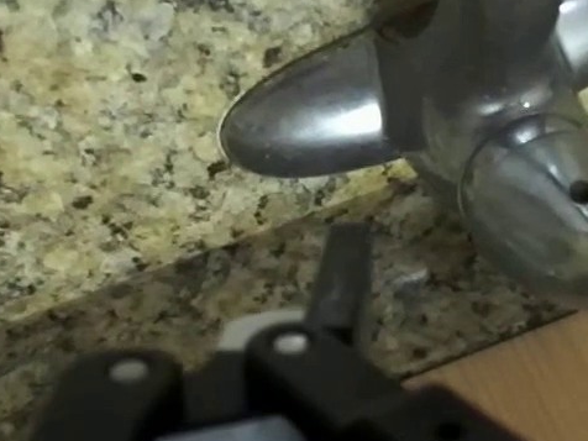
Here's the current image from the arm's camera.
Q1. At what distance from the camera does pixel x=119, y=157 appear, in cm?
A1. 30.6 cm

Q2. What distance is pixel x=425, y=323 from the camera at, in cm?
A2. 29.9 cm

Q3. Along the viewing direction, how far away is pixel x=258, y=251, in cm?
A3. 33.8 cm

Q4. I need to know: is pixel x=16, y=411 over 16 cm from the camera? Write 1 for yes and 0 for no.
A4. 1

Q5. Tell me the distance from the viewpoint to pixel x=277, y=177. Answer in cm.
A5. 31.9 cm

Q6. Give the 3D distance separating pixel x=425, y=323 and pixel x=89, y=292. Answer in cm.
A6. 12.4 cm

